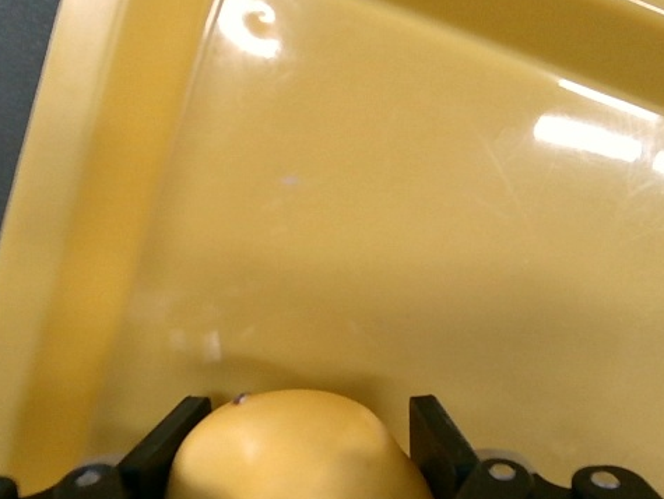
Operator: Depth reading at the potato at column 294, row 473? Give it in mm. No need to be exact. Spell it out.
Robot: One hundred twenty-one millimetres.
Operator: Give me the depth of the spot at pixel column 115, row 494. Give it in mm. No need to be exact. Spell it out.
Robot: One hundred three millimetres.
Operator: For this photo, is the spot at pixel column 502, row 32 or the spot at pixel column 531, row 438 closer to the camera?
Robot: The spot at pixel column 502, row 32.
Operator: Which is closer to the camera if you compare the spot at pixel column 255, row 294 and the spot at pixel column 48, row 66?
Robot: The spot at pixel column 48, row 66.
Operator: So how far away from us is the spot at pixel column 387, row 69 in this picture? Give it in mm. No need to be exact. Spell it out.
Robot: One hundred fifty millimetres.
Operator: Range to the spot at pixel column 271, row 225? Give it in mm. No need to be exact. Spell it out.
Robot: One hundred fifty-five millimetres.
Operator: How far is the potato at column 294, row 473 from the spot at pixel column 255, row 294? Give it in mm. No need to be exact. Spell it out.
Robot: Fifty-four millimetres.
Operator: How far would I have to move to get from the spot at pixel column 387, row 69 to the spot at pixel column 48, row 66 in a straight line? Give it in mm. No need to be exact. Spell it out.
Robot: Eighty-five millimetres.
